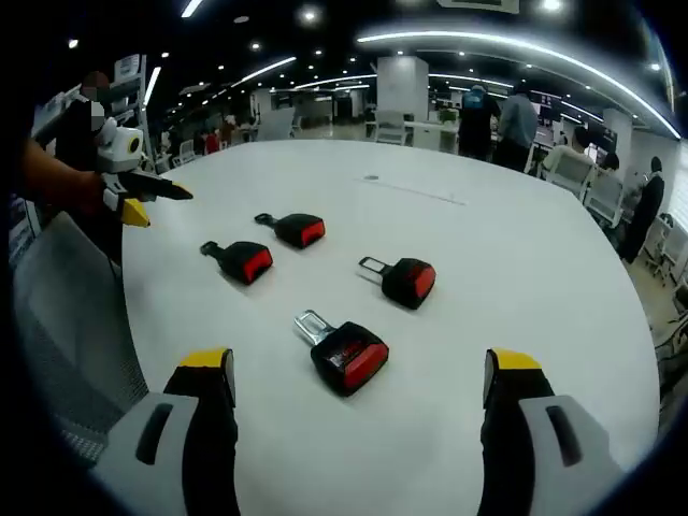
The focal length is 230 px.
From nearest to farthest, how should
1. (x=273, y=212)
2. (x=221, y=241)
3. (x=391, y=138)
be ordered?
1. (x=221, y=241)
2. (x=273, y=212)
3. (x=391, y=138)

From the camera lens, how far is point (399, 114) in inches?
109.61

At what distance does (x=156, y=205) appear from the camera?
62.9cm

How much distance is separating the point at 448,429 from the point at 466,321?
129 millimetres

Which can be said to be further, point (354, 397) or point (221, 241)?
point (221, 241)

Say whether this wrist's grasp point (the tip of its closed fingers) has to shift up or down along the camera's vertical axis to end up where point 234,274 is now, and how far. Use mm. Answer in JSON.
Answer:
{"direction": "up", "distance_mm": 36}

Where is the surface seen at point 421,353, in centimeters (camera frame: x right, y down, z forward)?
(7.2, 9.6, 20.3)

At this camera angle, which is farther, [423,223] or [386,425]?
[423,223]

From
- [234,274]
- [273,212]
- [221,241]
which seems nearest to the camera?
[234,274]

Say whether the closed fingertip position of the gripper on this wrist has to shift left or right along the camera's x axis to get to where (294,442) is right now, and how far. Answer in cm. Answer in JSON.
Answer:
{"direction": "left", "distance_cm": 4.8}

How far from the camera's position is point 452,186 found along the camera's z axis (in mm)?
669

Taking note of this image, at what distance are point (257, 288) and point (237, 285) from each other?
0.034 m

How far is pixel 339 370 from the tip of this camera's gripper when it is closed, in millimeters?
50

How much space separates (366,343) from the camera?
18.4 centimetres

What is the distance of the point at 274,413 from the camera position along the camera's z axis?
0.152 metres

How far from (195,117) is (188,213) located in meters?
6.194

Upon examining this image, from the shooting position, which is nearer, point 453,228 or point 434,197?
point 453,228

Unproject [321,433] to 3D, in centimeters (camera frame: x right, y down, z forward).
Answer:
(-2.2, 14.1, 14.0)

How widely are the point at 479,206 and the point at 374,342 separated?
520 millimetres

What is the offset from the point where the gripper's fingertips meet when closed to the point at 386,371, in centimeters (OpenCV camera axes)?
(3.0, 4.4, 6.3)

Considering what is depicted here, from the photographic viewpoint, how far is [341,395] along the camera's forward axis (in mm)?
170

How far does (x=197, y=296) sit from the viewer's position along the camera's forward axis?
0.868 ft

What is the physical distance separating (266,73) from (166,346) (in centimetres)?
706.3

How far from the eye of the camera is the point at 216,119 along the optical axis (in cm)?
419.9

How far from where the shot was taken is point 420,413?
0.151m

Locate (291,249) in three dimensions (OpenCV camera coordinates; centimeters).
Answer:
(-9.3, -1.0, 35.9)

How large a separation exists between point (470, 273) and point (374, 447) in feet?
0.871
